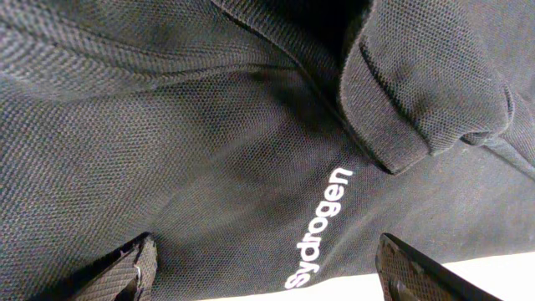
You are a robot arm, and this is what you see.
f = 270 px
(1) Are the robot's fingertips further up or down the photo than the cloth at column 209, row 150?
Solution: down
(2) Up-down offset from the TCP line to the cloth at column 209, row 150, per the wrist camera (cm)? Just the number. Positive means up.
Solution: +3.3
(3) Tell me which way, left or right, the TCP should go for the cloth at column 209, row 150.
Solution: left
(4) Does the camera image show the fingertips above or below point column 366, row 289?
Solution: above
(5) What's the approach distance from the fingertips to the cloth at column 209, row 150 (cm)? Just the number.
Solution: 1.0
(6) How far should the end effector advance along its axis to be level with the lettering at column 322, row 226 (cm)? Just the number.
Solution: 2.3
